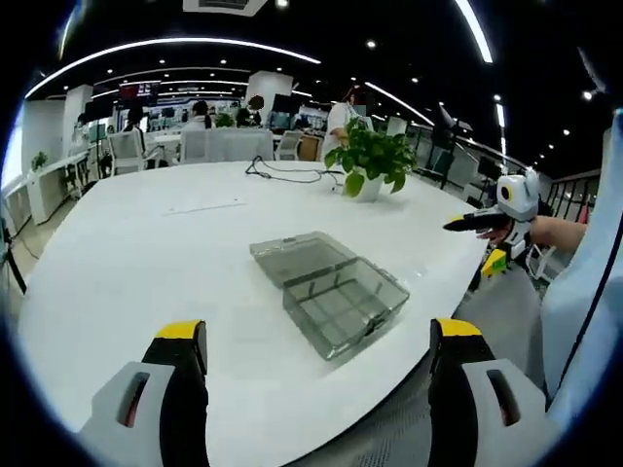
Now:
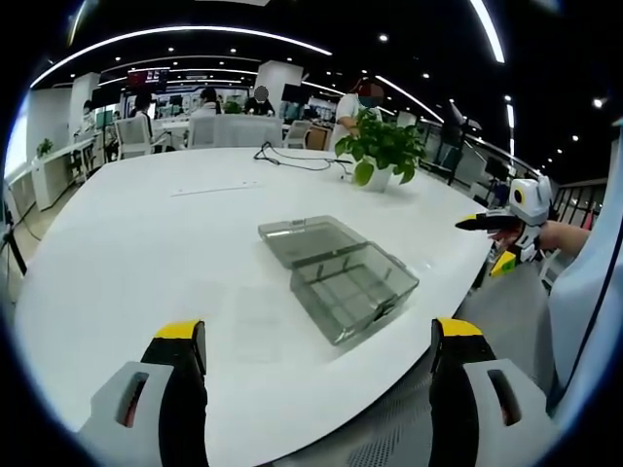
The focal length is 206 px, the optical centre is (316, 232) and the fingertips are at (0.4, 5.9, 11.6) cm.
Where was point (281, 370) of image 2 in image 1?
[276, 386]
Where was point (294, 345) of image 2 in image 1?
[287, 362]
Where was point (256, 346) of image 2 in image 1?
[250, 363]
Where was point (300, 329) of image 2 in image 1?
[293, 346]
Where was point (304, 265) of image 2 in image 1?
[295, 284]
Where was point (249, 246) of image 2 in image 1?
[241, 266]
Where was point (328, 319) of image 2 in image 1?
[319, 337]
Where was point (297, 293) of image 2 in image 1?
[289, 311]
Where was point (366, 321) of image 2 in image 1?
[358, 336]
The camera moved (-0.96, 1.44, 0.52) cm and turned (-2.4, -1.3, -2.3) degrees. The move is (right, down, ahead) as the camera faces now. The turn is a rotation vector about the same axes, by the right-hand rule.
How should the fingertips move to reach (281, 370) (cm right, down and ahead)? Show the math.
In image 1: (276, 386)
Lens distortion: too large to triangulate
Depth ~ 17.8 cm
Right of the camera ~ -3.7 cm
Down from the camera ~ 14.4 cm
Offset = (right, down, depth) - fingertips = (-3.7, 14.4, 17.8) - (0.4, 5.9, 11.6) = (-4.1, 8.5, 6.2) cm
If I closed now, would that point be between the fingertips? no
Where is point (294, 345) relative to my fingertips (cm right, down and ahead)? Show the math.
In image 1: (287, 362)
Lens distortion: too large to triangulate
Depth ~ 20.8 cm
Right of the camera ~ -2.5 cm
Down from the camera ~ 12.9 cm
Offset = (right, down, depth) - fingertips = (-2.5, 12.9, 20.8) - (0.4, 5.9, 11.6) = (-2.9, 7.0, 9.2) cm
If I closed now, would that point be between the fingertips? no
